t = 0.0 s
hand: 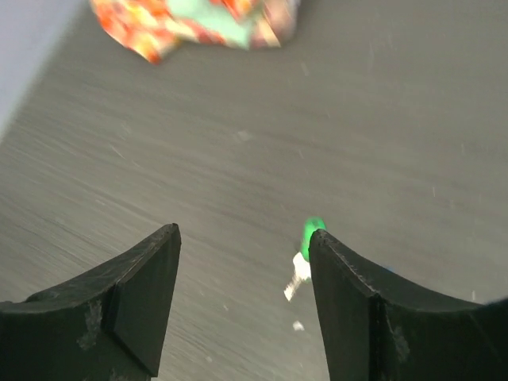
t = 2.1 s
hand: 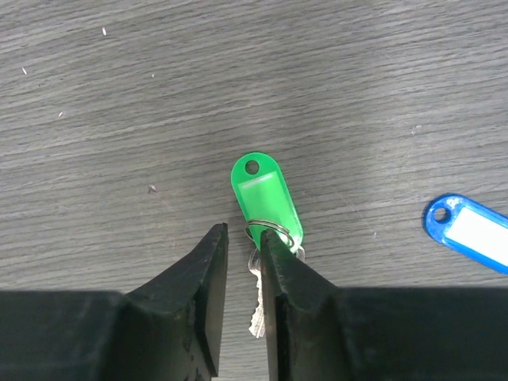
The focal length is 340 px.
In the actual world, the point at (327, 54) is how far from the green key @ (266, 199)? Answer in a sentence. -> The segment joining the point at (327, 54) and the green key @ (266, 199) has a length of 2.5 in.
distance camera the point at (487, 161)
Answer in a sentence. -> The range from the camera to the point at (487, 161) is 5.6 in.
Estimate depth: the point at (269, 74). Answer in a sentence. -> From the lens, the point at (269, 74) is about 5.7 in away.
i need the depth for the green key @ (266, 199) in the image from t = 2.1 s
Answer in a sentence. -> The image puts the green key @ (266, 199) in the image from t = 2.1 s at a depth of 5.7 in.
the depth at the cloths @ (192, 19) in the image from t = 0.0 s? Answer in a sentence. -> The z-distance from the camera to the cloths @ (192, 19) in the image from t = 0.0 s is 19.9 in.
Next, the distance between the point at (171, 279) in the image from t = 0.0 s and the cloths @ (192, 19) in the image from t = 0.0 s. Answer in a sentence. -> Measured point to point, the point at (171, 279) in the image from t = 0.0 s and the cloths @ (192, 19) in the image from t = 0.0 s are 18.5 in apart.
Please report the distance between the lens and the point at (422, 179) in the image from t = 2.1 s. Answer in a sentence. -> The point at (422, 179) in the image from t = 2.1 s appears at a camera distance of 5.7 in.
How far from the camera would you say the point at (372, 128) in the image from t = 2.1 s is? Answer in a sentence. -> The distance between the lens and the point at (372, 128) in the image from t = 2.1 s is 5.7 in.
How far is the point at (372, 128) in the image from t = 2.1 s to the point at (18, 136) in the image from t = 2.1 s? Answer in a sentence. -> The straight-line distance between the point at (372, 128) in the image from t = 2.1 s and the point at (18, 136) in the image from t = 2.1 s is 6.4 in.
